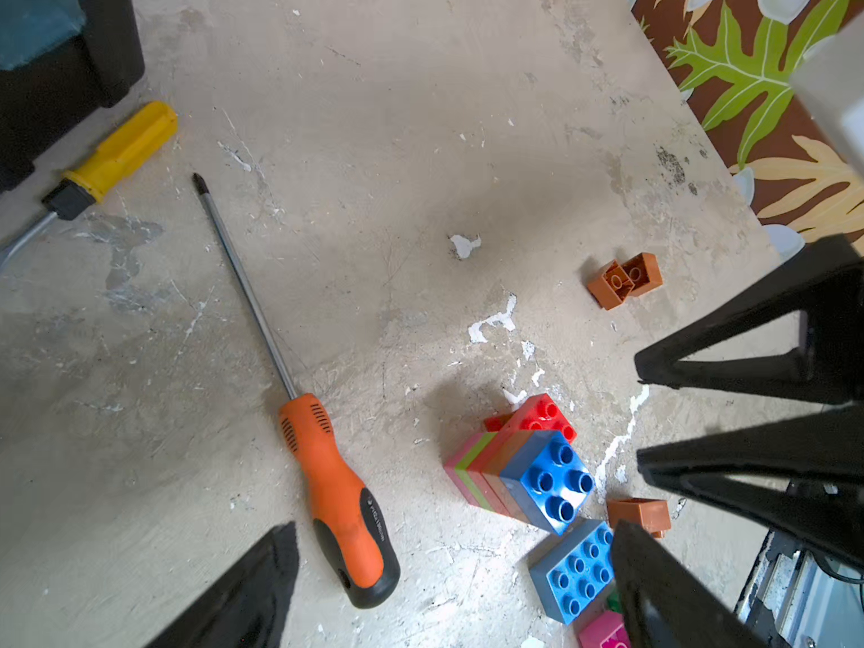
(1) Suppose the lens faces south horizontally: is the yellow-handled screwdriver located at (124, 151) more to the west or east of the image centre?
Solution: east
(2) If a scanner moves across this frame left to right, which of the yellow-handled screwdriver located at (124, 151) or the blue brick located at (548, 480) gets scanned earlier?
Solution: the yellow-handled screwdriver
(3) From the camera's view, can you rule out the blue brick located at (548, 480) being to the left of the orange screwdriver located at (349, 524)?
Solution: yes
